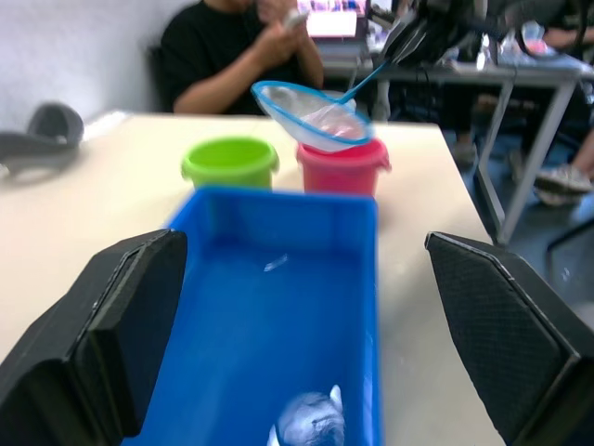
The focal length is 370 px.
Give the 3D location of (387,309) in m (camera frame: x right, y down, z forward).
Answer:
(0.090, 0.089, 0.353)

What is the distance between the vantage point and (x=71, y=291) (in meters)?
0.064

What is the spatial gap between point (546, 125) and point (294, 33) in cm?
101.7

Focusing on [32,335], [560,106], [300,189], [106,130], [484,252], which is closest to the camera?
[32,335]

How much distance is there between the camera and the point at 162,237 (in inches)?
3.30

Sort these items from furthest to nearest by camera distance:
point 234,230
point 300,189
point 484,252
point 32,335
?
point 300,189 > point 234,230 > point 484,252 > point 32,335

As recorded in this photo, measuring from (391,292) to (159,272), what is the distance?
1.077 ft

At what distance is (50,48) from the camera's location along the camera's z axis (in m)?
0.790

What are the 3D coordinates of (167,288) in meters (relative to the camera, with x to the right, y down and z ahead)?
(-0.029, 0.016, 0.084)

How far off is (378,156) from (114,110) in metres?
0.829

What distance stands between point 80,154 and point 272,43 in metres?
0.540

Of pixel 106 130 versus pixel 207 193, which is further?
pixel 106 130

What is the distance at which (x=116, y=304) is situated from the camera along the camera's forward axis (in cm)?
6.2

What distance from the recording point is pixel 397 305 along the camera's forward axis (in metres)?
0.357

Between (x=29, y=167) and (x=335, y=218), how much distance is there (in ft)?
1.917

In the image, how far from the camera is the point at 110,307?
0.061m

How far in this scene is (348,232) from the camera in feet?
1.249

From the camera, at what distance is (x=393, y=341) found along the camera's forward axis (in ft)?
1.051

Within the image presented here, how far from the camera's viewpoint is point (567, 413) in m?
0.058

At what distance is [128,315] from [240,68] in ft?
3.404

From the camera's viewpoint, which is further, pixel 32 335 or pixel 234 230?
pixel 234 230

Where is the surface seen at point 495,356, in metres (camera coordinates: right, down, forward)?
(0.040, 0.027, 0.071)

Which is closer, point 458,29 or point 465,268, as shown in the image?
point 465,268
